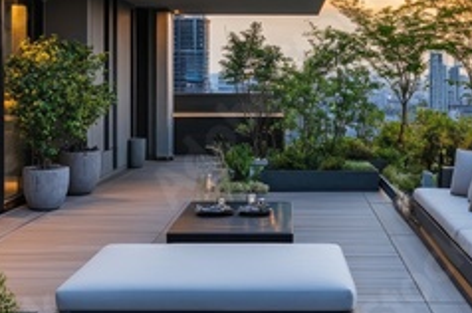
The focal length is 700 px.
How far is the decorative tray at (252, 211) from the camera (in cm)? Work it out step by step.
Edge pixels: (237, 210), (270, 210)
Real size ≈ 29.5 cm
Size in the image = 270 − 237 = 33 px
Depth = focal length × real size ÷ size in the image = 700 × 29.5 ÷ 33 = 625.8 cm
